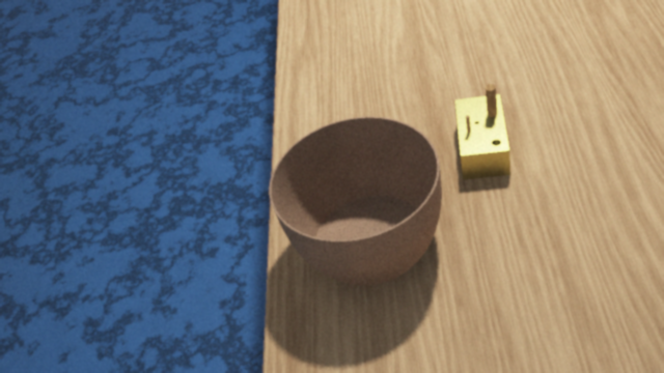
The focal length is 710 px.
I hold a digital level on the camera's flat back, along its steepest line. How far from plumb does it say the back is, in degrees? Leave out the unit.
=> 45
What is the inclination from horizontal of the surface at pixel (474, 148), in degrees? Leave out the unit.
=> 1
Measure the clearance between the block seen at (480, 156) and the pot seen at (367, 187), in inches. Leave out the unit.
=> 2
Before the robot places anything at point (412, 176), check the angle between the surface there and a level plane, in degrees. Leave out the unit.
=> 73
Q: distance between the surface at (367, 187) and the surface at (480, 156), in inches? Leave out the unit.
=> 5
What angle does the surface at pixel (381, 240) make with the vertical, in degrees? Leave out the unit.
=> 0
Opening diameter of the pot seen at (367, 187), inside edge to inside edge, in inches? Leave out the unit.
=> 6
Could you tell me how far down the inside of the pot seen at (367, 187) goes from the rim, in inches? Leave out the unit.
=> 4
